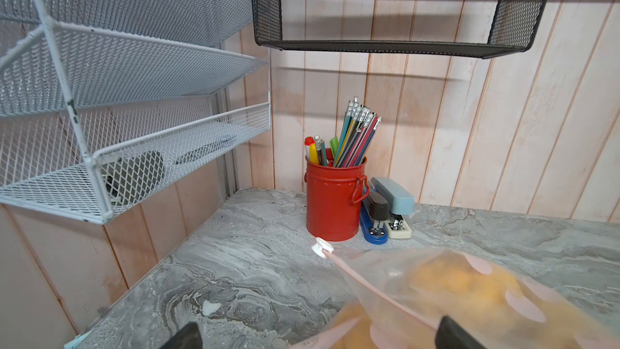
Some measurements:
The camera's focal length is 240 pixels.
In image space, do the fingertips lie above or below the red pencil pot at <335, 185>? below
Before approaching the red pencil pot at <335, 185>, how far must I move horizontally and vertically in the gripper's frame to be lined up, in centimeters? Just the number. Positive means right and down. 2.4, 5.2
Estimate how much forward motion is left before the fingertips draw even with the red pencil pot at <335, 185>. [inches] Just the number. 9.4
